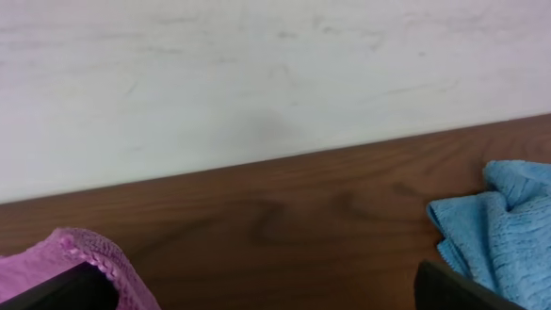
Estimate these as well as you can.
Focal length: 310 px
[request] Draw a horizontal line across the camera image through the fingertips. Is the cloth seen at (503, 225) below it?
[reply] no
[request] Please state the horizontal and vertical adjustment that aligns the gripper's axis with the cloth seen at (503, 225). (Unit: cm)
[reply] 20.8 right and 8.5 down
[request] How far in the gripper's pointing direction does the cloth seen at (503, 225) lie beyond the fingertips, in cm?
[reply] 15.0
